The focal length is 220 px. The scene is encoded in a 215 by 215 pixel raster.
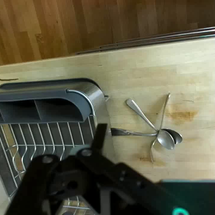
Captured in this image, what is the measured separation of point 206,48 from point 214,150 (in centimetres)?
24.6

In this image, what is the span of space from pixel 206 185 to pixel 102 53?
0.46 meters

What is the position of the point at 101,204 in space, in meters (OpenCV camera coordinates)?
(-0.003, 0.043, 0.099)

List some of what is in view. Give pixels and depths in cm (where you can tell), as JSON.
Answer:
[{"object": "fork", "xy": [152, 149], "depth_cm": 57.3}, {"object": "silvery wire dish rack", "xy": [100, 97]}, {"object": "dark grey caddy", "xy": [31, 95], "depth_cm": 45.4}]

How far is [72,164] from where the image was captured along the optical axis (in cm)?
11.5

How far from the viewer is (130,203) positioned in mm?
79

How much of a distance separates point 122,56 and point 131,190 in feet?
1.48

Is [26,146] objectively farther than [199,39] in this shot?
Yes

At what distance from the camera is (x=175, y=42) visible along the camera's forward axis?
0.46m

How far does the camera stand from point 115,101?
55.7 cm

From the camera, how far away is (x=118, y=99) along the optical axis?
553mm

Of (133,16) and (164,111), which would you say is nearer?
(164,111)

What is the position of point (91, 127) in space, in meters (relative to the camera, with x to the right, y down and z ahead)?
(-0.040, 0.049, 0.549)

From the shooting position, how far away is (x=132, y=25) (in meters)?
1.35

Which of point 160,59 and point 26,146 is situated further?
point 26,146

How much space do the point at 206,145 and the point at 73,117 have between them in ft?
1.08

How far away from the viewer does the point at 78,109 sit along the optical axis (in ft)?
1.51

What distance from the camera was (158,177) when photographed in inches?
23.61
